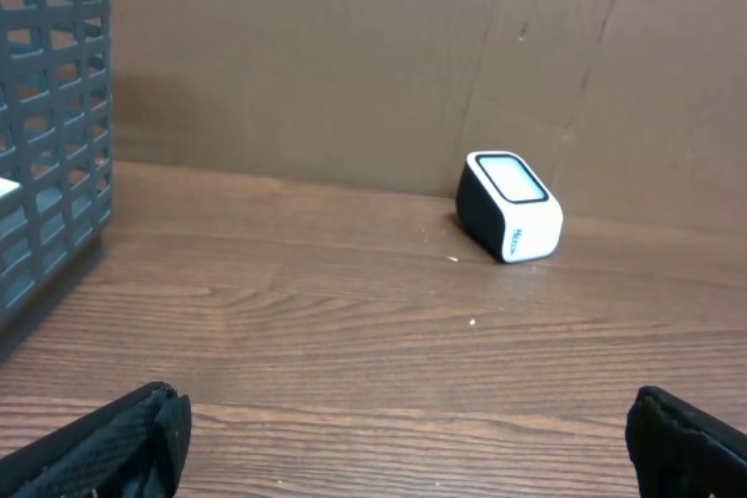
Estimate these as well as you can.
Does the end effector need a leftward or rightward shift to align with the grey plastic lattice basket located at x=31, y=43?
Should be left.

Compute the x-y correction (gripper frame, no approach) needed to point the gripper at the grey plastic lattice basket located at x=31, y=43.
Go 7.8 inches to the left and 2.6 inches up.

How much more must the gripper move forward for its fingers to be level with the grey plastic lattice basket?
Still 7.7 inches.

